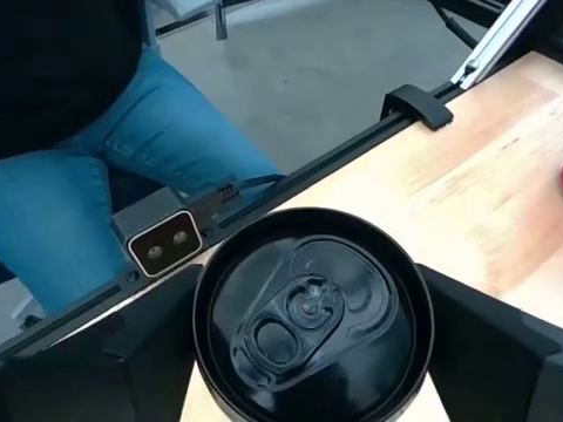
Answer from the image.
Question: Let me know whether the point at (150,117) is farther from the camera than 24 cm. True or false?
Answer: True

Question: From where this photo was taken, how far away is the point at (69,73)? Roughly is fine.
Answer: Its depth is about 41 cm.

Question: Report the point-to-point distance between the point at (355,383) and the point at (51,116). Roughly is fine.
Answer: Somewhere around 46 cm.

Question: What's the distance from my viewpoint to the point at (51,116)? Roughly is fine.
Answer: Its depth is about 42 cm.

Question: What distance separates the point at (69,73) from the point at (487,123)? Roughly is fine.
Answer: My estimate is 43 cm.

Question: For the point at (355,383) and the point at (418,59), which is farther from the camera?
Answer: That's the point at (418,59).

